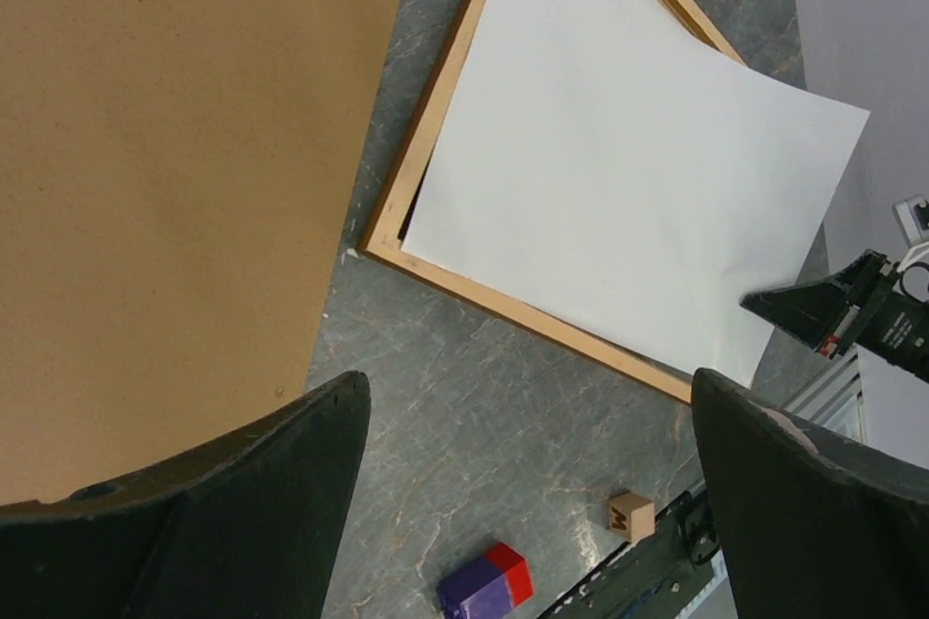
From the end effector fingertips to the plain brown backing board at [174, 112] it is 0.261 m.
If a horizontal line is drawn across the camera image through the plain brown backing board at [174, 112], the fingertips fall below it.
